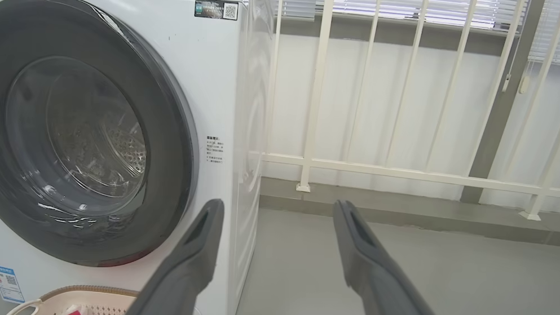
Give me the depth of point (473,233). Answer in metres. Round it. 1.22 m.
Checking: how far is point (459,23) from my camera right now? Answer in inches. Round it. 46 in.
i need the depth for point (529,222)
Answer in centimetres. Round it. 121 cm.
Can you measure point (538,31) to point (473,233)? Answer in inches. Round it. 34 in.
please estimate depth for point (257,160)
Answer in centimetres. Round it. 74 cm.
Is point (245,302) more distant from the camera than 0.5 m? Yep.
